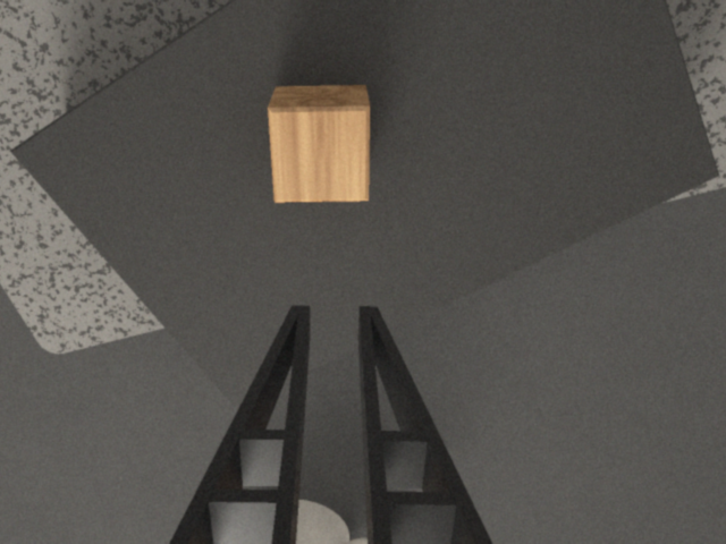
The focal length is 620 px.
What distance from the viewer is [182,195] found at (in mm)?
210

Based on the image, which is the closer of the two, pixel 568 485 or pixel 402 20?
pixel 402 20

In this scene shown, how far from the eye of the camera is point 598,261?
286 mm

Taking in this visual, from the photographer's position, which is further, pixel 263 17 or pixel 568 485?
pixel 568 485

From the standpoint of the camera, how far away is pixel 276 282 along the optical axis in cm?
22.8

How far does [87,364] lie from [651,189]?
26.4 centimetres

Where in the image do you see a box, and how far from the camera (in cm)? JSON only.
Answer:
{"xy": [452, 163], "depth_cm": 20.9}

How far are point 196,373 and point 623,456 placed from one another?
0.776 ft

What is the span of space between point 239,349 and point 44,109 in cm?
12.5

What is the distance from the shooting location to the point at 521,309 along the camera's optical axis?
29.8cm

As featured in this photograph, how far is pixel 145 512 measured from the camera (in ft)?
1.17

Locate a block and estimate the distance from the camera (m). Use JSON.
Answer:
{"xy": [320, 143], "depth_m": 0.174}

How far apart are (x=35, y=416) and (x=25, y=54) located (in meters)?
0.19

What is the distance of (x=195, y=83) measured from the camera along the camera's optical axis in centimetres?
19.2

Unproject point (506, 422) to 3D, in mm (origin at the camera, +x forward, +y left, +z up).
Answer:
(332, -76, -80)

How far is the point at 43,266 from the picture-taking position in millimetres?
276

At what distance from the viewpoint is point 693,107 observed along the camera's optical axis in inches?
7.99

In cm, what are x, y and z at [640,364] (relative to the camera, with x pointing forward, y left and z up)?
(31.6, -13.9, -4.6)
